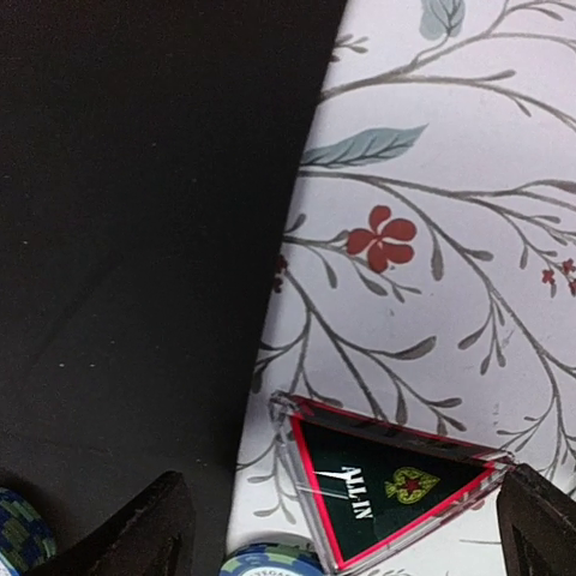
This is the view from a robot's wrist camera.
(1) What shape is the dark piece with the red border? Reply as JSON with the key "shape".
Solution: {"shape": "triangle"}
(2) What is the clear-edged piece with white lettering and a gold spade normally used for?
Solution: It is used in poker to show that a player is betting all of their chips.
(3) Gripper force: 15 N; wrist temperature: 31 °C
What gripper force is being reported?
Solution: The reported gripper force is 15 N.
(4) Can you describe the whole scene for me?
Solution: A plain black surface fills the left side, and a white surface patterned with grey stems, leaves and red flowers fills the right. A clear-edged triangular "ALL IN" piece lies on the patterned side, with parts of blue and green poker chips visible along the bottom and at the lower left. Dark gripper fingers show at the bottom corners.
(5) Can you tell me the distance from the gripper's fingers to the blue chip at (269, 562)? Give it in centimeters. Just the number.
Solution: 4.3
